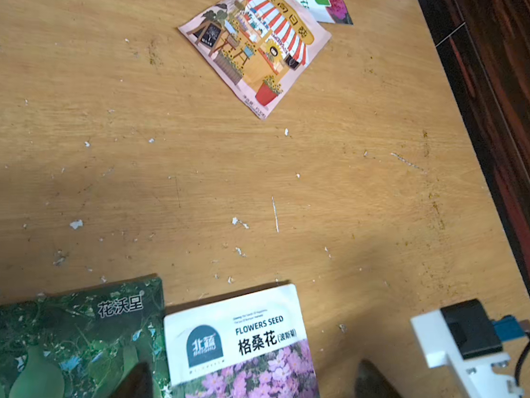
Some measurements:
<question>From the tips of the fingers, how far forward along the approach axis is the gourd packet at (46,350)? A rough figure will do.</question>
<answer>0.07 m</answer>
<question>Left or right: where is the gourd packet at (46,350) relative to the jaws?</question>
<answer>Left</answer>
